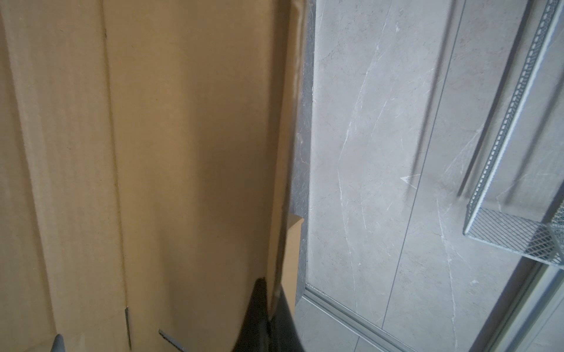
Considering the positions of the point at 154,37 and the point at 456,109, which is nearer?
the point at 154,37

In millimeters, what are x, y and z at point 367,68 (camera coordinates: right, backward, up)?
(190, -384, 197)

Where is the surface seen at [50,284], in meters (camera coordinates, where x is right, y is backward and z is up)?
(-0.180, -0.162, -0.084)

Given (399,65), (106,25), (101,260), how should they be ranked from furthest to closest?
1. (399,65)
2. (101,260)
3. (106,25)

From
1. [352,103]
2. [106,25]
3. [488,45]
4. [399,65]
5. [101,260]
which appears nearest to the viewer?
[106,25]

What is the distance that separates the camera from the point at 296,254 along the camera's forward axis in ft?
1.344

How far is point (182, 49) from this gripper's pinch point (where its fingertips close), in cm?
12.9

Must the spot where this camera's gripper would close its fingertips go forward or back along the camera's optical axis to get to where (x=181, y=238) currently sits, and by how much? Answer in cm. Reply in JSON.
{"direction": "forward", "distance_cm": 4.8}

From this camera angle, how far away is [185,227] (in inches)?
5.45

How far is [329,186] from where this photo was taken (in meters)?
0.517

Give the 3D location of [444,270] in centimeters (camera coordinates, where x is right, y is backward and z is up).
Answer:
(36.7, -41.3, -18.4)

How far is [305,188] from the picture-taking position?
494 mm

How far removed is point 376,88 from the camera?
0.385m

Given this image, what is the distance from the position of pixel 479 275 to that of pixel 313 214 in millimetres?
348

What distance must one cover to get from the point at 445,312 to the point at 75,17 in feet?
2.377

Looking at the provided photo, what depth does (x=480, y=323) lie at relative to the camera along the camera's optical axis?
405 millimetres

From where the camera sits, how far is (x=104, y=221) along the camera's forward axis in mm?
178

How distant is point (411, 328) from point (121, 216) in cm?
67.6

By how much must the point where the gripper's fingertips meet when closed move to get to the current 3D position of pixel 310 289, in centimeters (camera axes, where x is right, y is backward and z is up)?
(14.1, -58.7, -31.7)

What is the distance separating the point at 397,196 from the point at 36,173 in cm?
52.9

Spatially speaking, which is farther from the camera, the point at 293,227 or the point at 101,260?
the point at 293,227

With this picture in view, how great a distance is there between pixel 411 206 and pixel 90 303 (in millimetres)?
519

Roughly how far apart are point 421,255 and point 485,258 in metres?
0.096

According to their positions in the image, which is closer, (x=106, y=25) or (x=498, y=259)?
(x=106, y=25)

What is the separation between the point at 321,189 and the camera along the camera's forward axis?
0.535m

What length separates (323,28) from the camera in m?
0.405

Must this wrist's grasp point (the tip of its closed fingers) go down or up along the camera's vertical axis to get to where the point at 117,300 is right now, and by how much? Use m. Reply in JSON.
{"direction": "down", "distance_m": 0.065}
